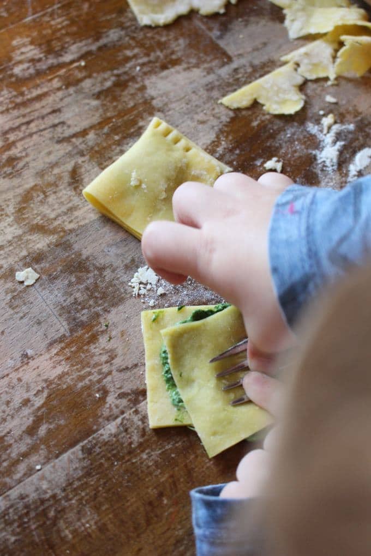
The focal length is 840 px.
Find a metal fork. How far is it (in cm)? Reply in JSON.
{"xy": [234, 368], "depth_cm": 33.1}
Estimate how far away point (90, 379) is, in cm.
33.6
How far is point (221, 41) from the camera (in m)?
0.409
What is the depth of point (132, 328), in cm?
34.7
